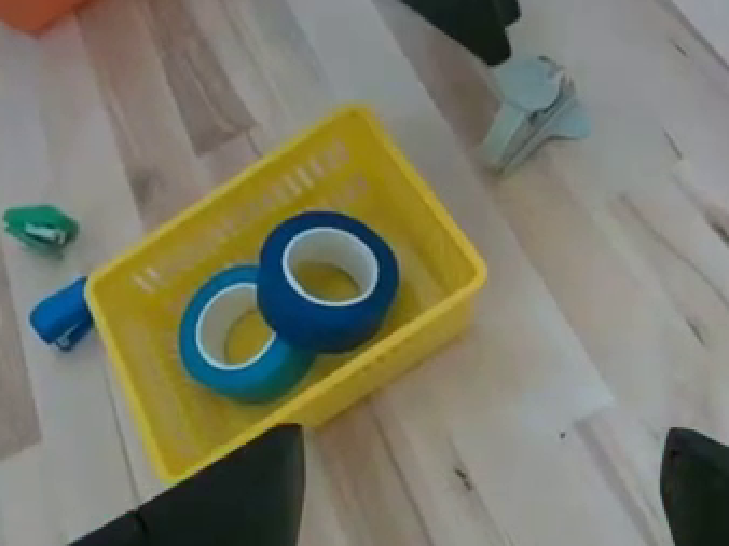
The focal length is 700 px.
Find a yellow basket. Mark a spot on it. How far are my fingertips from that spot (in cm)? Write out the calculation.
Where the fingertips would meet: pixel (486, 454), depth ≈ 10.9 cm
Yellow basket: pixel (339, 169), depth ≈ 33.4 cm
Forward = object depth - fingertip depth = 33.4 - 10.9 = 22.5 cm
Right of the fingertips ≈ -4.8 cm
Down from the fingertips ≈ -9.8 cm
Distance = √(forward² + right² + down²) = √(22.5² + (-4.8)² + (-9.8)²) = 25.0 cm
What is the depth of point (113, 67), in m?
0.443
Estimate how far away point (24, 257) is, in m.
0.407
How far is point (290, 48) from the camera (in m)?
0.412
